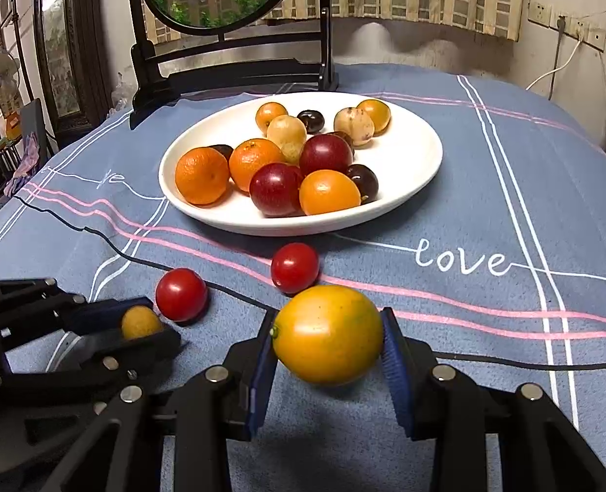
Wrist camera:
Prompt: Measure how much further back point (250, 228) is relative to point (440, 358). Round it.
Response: 4 centimetres

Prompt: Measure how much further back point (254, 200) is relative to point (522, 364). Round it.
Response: 8 centimetres

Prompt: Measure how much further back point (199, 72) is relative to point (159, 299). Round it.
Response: 28 centimetres

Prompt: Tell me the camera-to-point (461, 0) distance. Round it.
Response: 54 centimetres

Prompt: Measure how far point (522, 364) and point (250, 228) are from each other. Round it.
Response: 17 centimetres

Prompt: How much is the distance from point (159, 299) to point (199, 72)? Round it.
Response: 44 centimetres

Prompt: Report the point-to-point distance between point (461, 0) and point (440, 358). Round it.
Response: 91 centimetres

